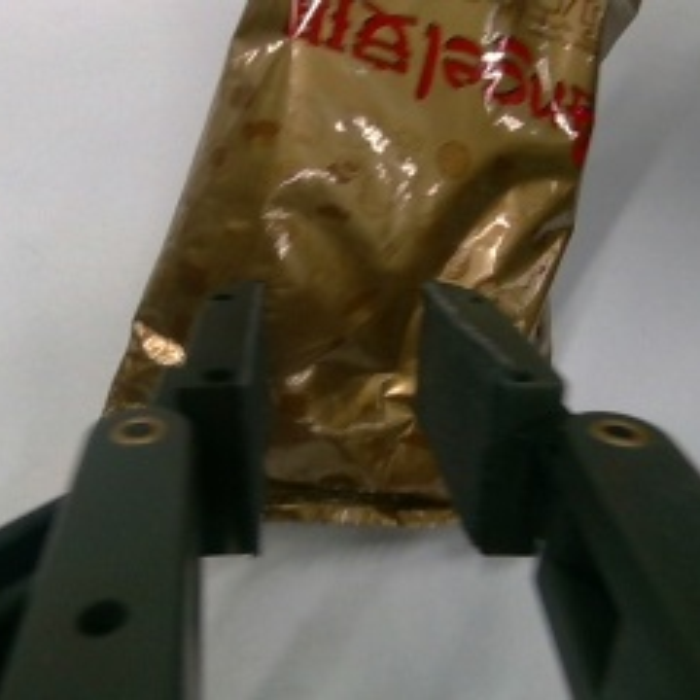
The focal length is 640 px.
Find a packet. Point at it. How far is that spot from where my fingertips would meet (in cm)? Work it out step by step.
Where the fingertips would meet: pixel (357, 361), depth ≈ 11.2 cm
Packet: pixel (383, 176), depth ≈ 11.2 cm
Forward = object depth - fingertip depth = 11.2 - 11.2 = 0.0 cm
Right of the fingertips ≈ 0.5 cm
Down from the fingertips ≈ -3.3 cm
Total distance = √(forward² + right² + down²) = √(0.0² + 0.5² + (-3.3)²) = 3.3 cm
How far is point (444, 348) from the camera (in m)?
0.095
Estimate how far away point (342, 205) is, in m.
0.111
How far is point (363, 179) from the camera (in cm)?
11.2
